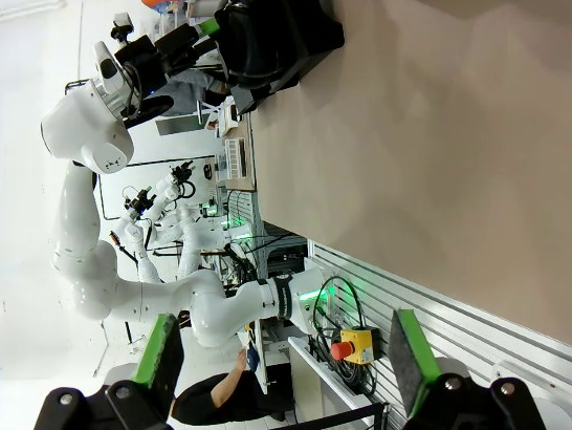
camera depth of the spot at pixel [363, 149] (centimeters): 53.1
the spot at pixel [188, 141] observed depth (centimeters): 496.0
camera depth of the spot at pixel [543, 396] (centimeters): 35.8
the spot at pixel [21, 292] distance from viewpoint (centimeters): 422.2
